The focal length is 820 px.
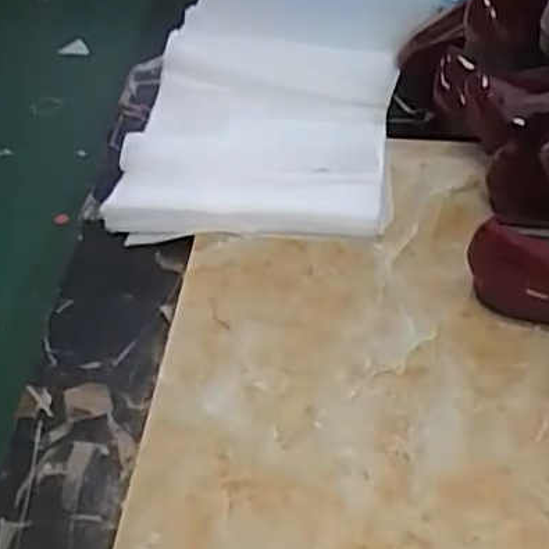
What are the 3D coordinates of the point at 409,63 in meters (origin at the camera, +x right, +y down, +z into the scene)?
(0.111, -0.174, 0.662)

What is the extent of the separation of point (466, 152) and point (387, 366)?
22.5 cm

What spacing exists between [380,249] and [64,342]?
221mm

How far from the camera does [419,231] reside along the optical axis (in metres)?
0.582

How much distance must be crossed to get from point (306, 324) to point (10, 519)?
207mm

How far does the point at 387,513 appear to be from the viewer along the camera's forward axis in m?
0.440

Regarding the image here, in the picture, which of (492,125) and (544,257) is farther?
(492,125)

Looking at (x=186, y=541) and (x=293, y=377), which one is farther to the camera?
(x=293, y=377)

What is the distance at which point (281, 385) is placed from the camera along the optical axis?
1.621 feet

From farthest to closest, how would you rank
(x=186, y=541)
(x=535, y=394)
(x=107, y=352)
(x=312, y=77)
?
(x=312, y=77), (x=107, y=352), (x=535, y=394), (x=186, y=541)

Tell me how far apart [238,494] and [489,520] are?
13.3cm

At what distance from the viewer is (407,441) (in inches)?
18.31

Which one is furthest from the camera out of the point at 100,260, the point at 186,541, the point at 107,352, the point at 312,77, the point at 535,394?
the point at 312,77

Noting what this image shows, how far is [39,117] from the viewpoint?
2.031m

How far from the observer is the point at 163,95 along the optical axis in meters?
0.721

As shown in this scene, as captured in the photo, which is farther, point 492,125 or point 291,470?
point 492,125

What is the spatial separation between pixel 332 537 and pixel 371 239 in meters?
0.211

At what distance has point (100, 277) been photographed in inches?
22.88

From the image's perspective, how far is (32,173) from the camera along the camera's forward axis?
1.897 metres

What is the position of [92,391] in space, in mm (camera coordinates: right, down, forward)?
(-113, 72, 513)

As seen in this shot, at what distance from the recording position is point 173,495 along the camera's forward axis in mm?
453

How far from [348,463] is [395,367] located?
0.072m

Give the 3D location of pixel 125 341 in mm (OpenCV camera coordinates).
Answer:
(-98, 44, 542)
